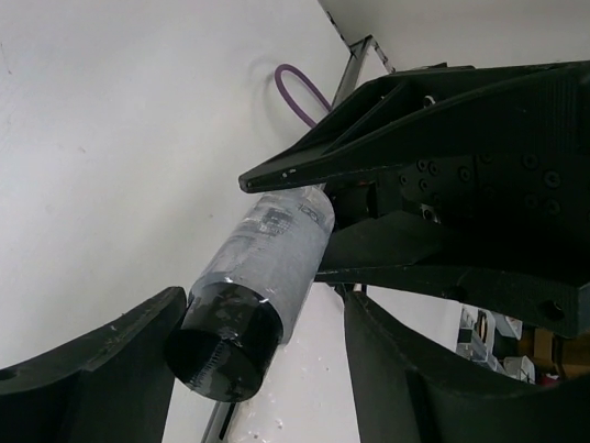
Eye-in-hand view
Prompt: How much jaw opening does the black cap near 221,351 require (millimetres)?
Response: 27 millimeters

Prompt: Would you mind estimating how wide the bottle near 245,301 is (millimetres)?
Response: 34 millimeters

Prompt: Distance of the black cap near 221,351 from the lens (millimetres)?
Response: 118 millimeters

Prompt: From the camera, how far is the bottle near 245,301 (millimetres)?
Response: 127 millimeters

